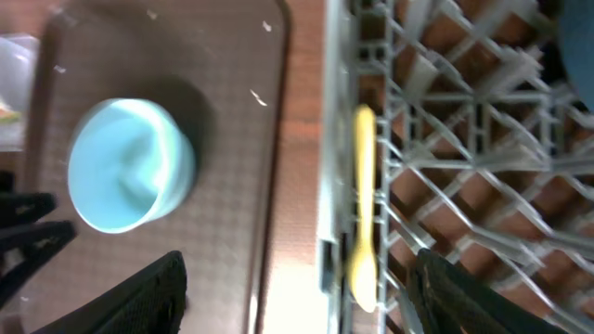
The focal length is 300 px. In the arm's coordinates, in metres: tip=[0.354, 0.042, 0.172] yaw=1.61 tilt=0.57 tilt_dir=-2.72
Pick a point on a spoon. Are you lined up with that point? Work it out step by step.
Spoon: at (362, 267)
Where the gripper would land: (327, 240)
Gap right in the picture ≈ 0.018 m
Gap up in the picture ≈ -0.028 m
Picture right, in the arm's axes = (cos(yaw), sin(yaw)) = (cos(1.61), sin(1.61)) = (-0.039, 0.999)
Picture up, in the arm's axes = (-sin(yaw), cos(yaw)) = (-0.999, -0.039)
Move = gap right · picture right + gap up · picture up = 0.018 · (-0.039, 0.999) + (-0.028) · (-0.999, -0.039) = (0.027, 0.019) m
Target = tip + move = (0.354, 0.042) + (0.027, 0.019) = (0.381, 0.061) m
Length of the move = √(0.027² + 0.019²) = 0.033 m
Lined up (within 0.02 m)? 0.033 ≥ 0.02, so no
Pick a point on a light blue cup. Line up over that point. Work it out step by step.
Light blue cup: at (131, 163)
Where the gripper would land: (327, 240)
Gap right in the picture ≈ -0.219 m
Gap up in the picture ≈ 0.057 m
Picture right, in the arm's axes = (cos(yaw), sin(yaw)) = (cos(1.61), sin(1.61)) = (-0.039, 0.999)
Picture up, in the arm's axes = (-sin(yaw), cos(yaw)) = (-0.999, -0.039)
Move = gap right · picture right + gap up · picture up = -0.219 · (-0.039, 0.999) + 0.057 · (-0.999, -0.039) = (-0.048, -0.221) m
Target = tip + move = (0.354, 0.042) + (-0.048, -0.221) = (0.306, -0.179) m
Length of the move = √((-0.048)² + (-0.221)²) = 0.226 m
Lined up before the move (within 0.02 m)? 0.226 ≥ 0.02, so no
